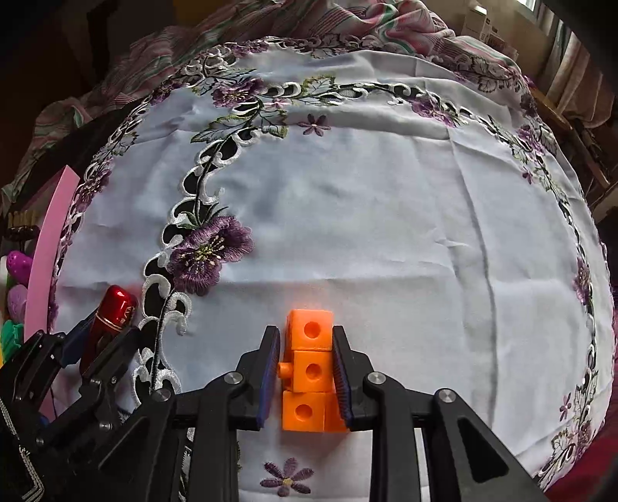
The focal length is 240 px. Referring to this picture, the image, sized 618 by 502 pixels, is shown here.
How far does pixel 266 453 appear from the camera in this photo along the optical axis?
0.099 m

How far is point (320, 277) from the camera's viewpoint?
5.36 inches

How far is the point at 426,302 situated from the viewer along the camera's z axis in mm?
129

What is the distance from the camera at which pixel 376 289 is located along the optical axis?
0.133 m

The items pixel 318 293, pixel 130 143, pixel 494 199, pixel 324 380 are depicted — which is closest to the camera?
pixel 324 380

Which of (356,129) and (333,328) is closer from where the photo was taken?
(333,328)

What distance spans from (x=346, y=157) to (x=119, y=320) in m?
0.199

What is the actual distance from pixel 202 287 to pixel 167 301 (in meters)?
0.026

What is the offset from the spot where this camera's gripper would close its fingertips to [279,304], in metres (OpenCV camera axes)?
(-0.015, -0.017, 0.002)

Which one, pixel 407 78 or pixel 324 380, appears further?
pixel 407 78

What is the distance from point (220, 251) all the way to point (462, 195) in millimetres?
190

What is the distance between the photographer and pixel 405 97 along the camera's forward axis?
0.204m

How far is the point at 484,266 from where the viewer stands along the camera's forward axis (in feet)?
0.441

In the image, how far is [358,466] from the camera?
0.095 meters

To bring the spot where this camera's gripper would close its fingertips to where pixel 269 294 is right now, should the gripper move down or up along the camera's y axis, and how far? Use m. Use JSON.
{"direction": "up", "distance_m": 0.022}

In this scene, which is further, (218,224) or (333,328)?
(218,224)

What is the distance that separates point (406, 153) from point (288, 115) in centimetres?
11.2

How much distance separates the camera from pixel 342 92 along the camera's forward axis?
20.3 centimetres

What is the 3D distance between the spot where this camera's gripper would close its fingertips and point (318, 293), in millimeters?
25

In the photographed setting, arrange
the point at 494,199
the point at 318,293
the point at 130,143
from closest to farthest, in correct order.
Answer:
the point at 318,293 < the point at 494,199 < the point at 130,143

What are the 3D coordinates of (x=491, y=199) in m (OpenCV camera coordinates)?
(0.167, -0.063, 0.156)

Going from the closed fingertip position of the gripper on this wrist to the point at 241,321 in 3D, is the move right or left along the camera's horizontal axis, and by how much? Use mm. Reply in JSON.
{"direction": "left", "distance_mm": 36}

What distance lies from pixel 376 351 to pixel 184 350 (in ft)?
0.359

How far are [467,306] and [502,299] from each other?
0.036 m

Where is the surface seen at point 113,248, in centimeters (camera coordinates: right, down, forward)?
(-15.1, -1.7, 14.4)

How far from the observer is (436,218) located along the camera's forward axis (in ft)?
0.492

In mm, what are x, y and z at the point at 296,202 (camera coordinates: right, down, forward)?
(-5, -45, 156)
